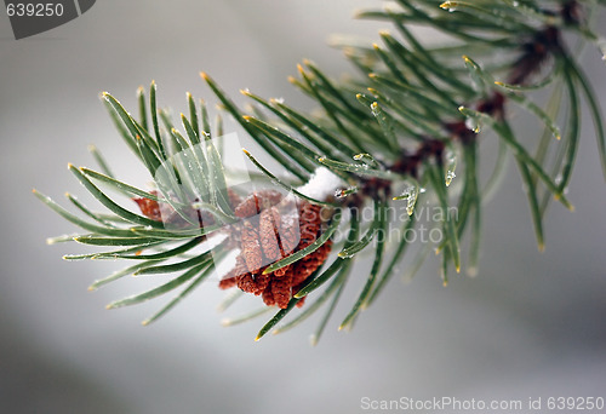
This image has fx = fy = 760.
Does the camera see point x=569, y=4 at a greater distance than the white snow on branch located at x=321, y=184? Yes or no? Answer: Yes
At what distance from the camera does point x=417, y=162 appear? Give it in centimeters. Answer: 18.2
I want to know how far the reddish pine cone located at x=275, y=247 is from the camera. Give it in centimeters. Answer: 15.0
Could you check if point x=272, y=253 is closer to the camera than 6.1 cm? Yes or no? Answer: No
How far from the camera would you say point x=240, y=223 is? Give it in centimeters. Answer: 15.4
